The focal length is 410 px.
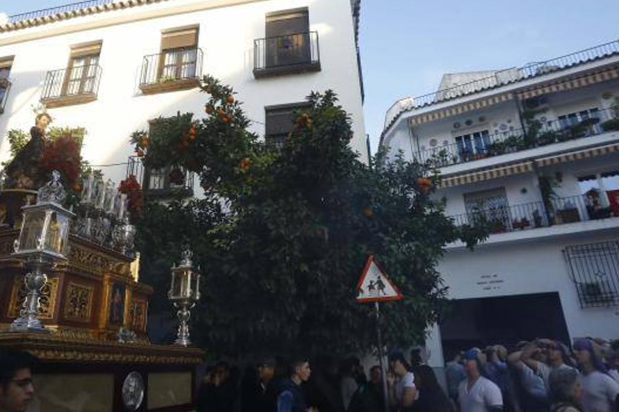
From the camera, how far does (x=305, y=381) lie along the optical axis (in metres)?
5.34

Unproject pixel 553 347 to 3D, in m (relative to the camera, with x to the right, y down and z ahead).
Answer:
(3.23, 1.85, 6.01)

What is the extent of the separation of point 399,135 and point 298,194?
1214 cm

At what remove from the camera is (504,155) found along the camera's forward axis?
1451cm

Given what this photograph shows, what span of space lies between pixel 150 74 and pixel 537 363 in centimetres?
994

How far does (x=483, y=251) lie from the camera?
1387cm

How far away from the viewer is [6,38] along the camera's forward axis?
11.1 metres

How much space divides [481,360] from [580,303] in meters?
7.62

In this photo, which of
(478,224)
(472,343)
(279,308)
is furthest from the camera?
(472,343)

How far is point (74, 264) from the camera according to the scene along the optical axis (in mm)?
3013

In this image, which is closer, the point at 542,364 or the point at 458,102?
the point at 542,364

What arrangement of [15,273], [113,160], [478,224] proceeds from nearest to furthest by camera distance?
[15,273] < [478,224] < [113,160]

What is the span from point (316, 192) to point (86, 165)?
461 cm

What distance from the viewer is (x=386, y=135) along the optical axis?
18.1 m

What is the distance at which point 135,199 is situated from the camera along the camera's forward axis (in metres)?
4.34

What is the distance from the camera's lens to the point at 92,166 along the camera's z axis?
9345 mm

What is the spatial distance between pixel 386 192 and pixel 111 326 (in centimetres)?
463

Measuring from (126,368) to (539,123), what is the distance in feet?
51.6

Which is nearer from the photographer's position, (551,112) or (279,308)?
(279,308)

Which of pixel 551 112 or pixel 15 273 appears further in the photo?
pixel 551 112

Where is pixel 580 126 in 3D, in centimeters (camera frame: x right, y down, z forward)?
(900, -275, 1450)

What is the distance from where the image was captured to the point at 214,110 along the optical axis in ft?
20.9

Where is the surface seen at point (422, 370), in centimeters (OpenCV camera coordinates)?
(121, 178, 483)
